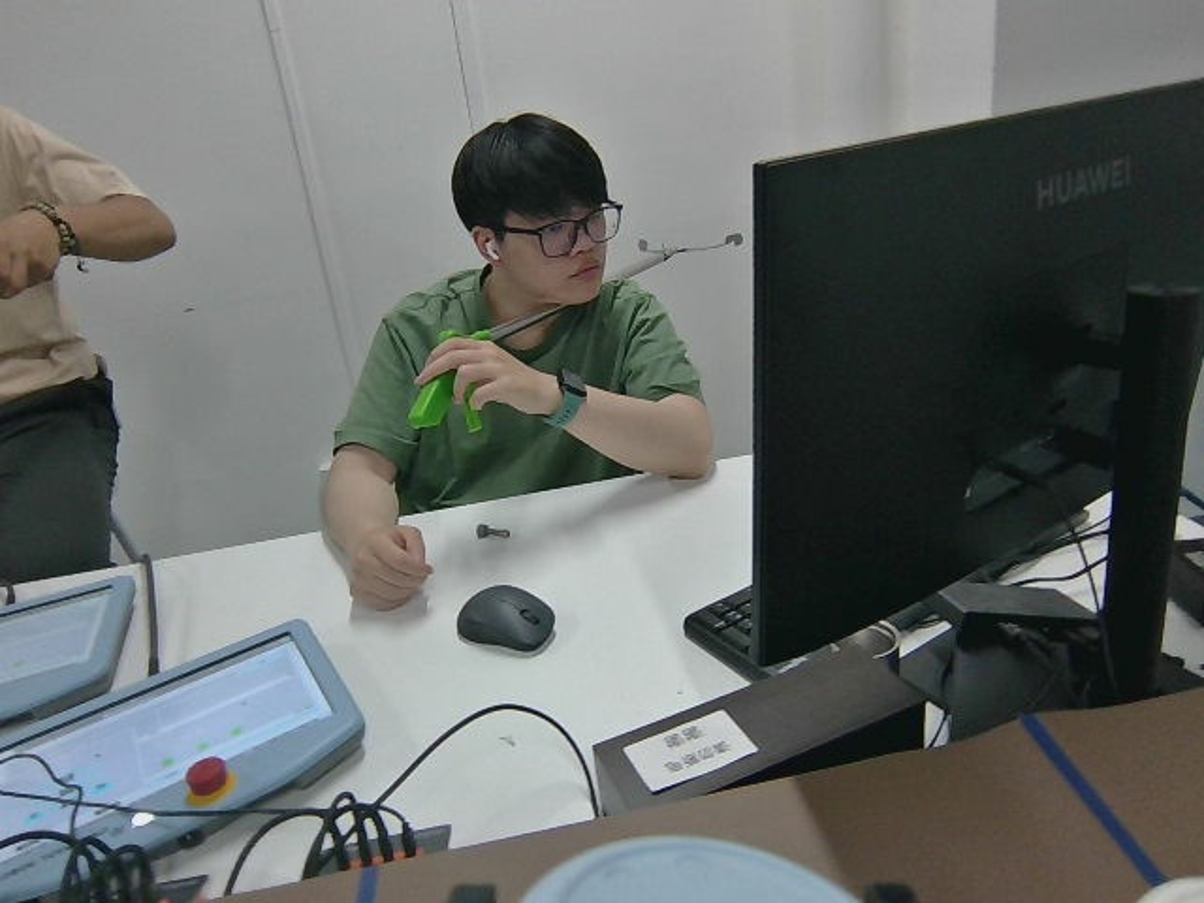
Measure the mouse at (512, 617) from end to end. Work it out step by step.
True span ≈ 9.5 cm
Edges: (461, 608), (552, 624)
Span in pixels = √((552 - 461)² + (624 - 608)²) = 92 px
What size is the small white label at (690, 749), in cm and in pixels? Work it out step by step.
True span ≈ 7.7 cm
Edges: (638, 771), (739, 730)
Span in pixels = √((739 - 638)² + (771 - 730)²) = 109 px
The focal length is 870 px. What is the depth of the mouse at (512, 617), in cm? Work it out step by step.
Distance from the camera = focal length × true span / span in pixels = 870 × 9.5 / 92 = 89.8 cm
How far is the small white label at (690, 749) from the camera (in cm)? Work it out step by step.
Distance from the camera = focal length × true span / span in pixels = 870 × 7.7 / 109 = 61.5 cm
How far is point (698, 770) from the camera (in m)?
0.580
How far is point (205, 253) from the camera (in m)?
2.138
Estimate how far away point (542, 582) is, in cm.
96.0
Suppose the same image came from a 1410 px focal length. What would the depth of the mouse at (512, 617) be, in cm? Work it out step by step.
Distance from the camera = focal length × true span / span in pixels = 1410 × 9.5 / 92 = 145.6 cm
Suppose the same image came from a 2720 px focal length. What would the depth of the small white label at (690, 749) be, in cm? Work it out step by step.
Distance from the camera = focal length × true span / span in pixels = 2720 × 7.7 / 109 = 192.1 cm
